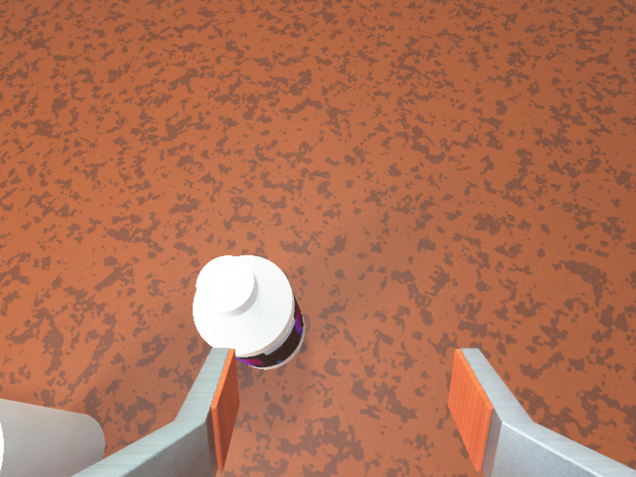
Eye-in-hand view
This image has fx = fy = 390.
What's the distance to the bottle near (249, 310) from the camera position? A rough figure will do. Spell it out.
eight inches
The cup near (26, 445): less than 14 inches from camera?
yes
Can you measure the bottle near (249, 310) to the cup near (26, 445)? A rough figure will do. Spell it out.
five inches
Say how far the surface at (378, 464) is from the surface at (212, 287). A rough figure will do. Spell it out.
seven inches
the surface at (371, 234) or the surface at (378, 464) nearer to camera
the surface at (378, 464)
Give the 3D distance separating the surface at (612, 440) and the surface at (371, 234). A rough figure will do. Spell it out.
nine inches
Distance of the surface at (427, 255) from the lens? A rough figure will do. Spell it out.
thirteen inches
